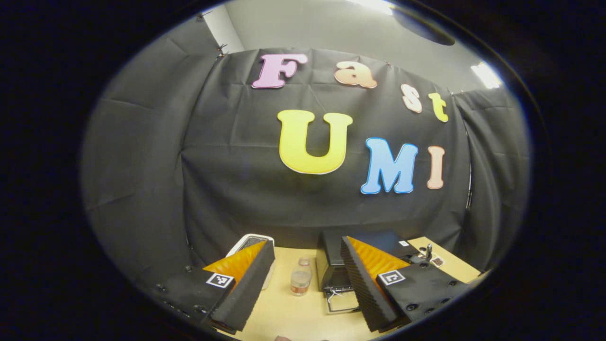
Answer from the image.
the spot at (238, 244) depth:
0.49 meters
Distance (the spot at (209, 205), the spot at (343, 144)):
0.79 meters
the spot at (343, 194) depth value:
0.72 meters
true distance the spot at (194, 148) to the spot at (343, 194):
0.85 meters
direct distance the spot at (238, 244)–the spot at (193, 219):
0.48 meters
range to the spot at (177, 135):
0.57 meters
